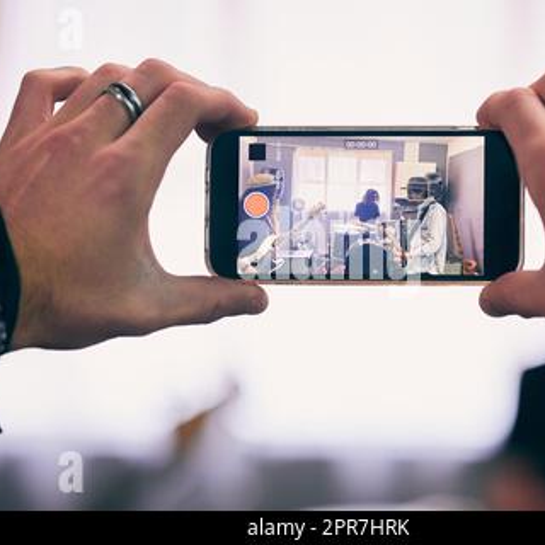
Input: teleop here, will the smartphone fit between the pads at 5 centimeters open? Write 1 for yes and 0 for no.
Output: 0
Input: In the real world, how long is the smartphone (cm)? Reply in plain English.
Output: That's around 13.8 centimeters.
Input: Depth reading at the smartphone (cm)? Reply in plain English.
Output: Maybe 54.7 centimeters.
